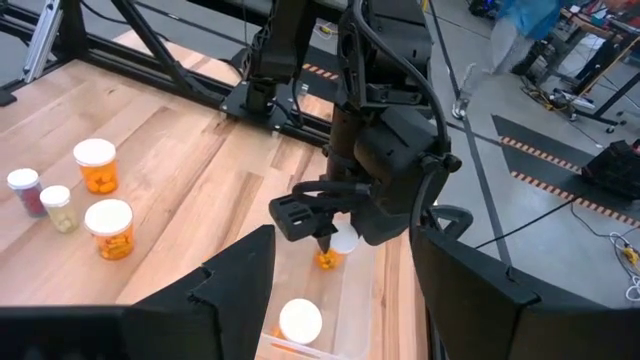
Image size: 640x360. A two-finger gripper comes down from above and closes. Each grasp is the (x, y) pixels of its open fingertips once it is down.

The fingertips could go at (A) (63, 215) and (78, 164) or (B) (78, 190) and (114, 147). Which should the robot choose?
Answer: B

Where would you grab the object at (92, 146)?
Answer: [[69, 172], [126, 163]]

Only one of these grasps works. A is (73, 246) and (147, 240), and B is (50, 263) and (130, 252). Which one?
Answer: A

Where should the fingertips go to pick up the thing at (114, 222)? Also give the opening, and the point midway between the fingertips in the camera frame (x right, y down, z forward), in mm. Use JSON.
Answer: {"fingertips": [[79, 239], [143, 223]], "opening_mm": 67, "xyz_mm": [-240, 58, 379]}

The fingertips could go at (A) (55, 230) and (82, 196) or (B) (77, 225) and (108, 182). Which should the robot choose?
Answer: A

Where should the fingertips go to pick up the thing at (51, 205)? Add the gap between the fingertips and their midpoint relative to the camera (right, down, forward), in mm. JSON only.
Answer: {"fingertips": [[36, 219], [84, 204]], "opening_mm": 47, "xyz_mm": [-302, 35, 380]}

